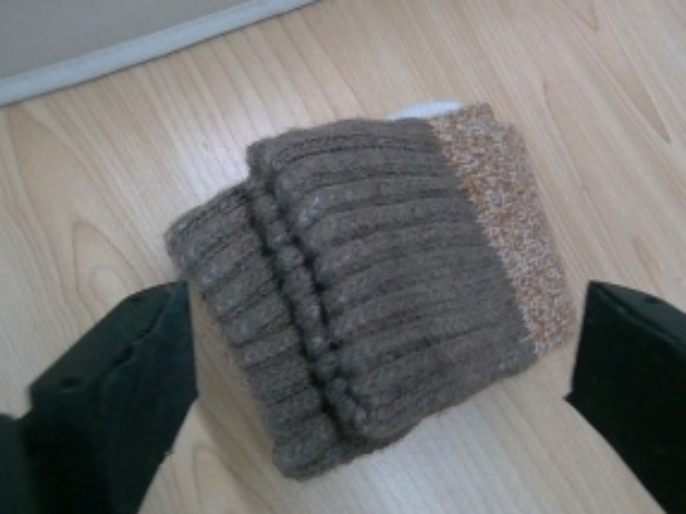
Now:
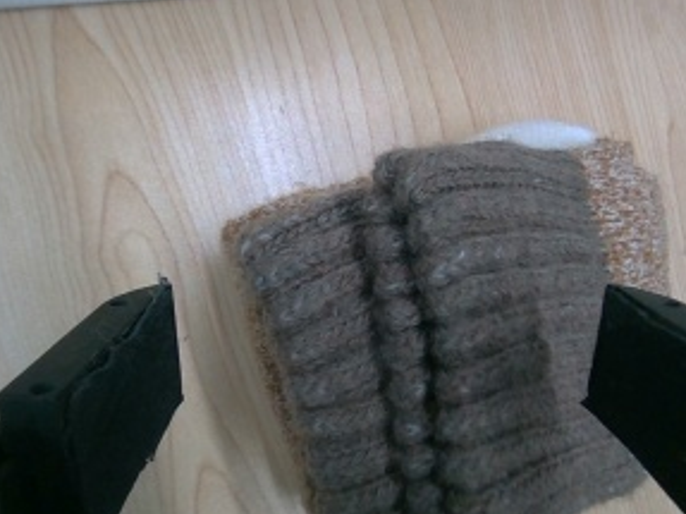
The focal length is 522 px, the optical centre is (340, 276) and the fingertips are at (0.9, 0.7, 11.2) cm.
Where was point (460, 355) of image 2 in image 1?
[334, 273]
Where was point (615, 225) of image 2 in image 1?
[470, 166]
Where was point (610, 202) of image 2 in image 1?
[462, 149]
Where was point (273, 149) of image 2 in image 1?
[204, 177]
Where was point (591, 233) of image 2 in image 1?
[447, 174]
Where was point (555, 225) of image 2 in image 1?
[406, 171]
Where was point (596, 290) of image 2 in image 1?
[460, 218]
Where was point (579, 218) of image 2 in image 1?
[431, 164]
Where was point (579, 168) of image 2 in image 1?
[427, 128]
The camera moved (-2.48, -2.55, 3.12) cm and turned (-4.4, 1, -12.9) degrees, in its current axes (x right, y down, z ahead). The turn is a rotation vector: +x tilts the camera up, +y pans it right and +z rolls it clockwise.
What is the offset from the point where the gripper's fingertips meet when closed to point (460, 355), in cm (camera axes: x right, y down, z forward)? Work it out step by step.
In image 1: (334, 273)
Lens distortion: small
Corrected for the turn = (334, 273) rotated by (4.4, -1, 12.9) degrees = (330, 231)
Shift in x = 330 − 460 = -130 px
Pixels from centre = 330 − 340 = -10 px
Depth = (focal length × move right − pixels from centre × move ahead) / shift = (522 × (-2.48) − (-10) × 3.12) / (-130) = (-1294.56 − (-31.2)) / (-130) = -1263.36 / (-130) = 9.7 cm
Right of the camera = (x − centre x) × depth / focal length = (460 − 340) × 9.7 / 522 = 2.2 cm
Down from the camera = (y − centre y) × depth / focal length = (355 − 276) × 9.7 / 522 = 1.5 cm
From the fingertips = (right, down, depth) − fingertips = (2.2, 1.5, 9.7) − (0.9, 0.7, 11.2) = (1.3, 0.8, -1.5) cm
Is that point where the fingertips would close? yes
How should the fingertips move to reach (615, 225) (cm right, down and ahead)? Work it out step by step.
In image 1: (470, 166)
Lens distortion: small
Corrected for the turn = (470, 166) rotated by (4.4, -1, 12.9) degrees = (489, 156)
Shift in x = 489 − 615 = -126 px
Pixels from centre = 489 − 340 = 149 px
Depth = (focal length × move right − pixels from centre × move ahead) / shift = (522 × (-2.48) − 149 × 3.12) / (-126) = (-1294.56 − 464.88) / (-126) = -1759.44 / (-126) = 14.0 cm
Right of the camera = (x − centre x) × depth / focal length = (615 − 340) × 14.0 / 522 = 7.4 cm
Down from the camera = (y − centre y) × depth / focal length = (225 − 276) × 14.0 / 522 = -1.4 cm
From the fingertips = (right, down, depth) − fingertips = (7.4, -1.4, 14.0) − (0.9, 0.7, 11.2) = (6.5, -2.1, 2.8) cm
Is that point where the fingertips would close? no
